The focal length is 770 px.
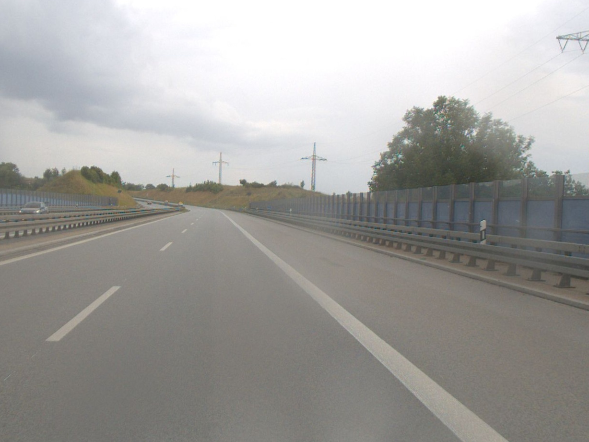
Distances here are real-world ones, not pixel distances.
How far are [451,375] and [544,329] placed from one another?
11.2 ft

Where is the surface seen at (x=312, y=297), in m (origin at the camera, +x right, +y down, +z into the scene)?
(0.30, 1.24, 13.25)

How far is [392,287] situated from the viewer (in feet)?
50.0

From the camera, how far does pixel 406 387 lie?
22.1 feet

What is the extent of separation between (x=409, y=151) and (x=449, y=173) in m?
2.83

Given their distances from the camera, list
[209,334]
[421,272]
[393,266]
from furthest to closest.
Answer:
[393,266] > [421,272] > [209,334]

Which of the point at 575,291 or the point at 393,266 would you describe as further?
the point at 393,266

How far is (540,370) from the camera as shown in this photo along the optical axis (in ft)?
25.1

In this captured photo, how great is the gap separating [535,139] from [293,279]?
3032 cm

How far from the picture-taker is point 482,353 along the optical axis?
8409 mm

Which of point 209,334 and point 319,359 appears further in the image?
point 209,334

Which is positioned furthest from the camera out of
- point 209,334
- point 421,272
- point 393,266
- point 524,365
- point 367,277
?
point 393,266

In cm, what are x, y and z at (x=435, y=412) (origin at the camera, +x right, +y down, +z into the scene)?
(106, 138, 601)

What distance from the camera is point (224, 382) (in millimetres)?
6760

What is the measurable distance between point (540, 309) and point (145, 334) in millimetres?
6330

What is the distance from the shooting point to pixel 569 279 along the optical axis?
54.7 ft

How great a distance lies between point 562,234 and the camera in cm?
1820

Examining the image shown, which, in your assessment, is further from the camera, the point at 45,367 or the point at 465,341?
the point at 465,341

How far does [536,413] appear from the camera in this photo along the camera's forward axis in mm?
6022

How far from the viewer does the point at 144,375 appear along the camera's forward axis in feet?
22.7

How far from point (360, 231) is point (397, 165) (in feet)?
50.4

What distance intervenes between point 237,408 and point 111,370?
68.1 inches

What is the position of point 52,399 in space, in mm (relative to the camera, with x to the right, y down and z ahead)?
(-1883, 1320, 5934)
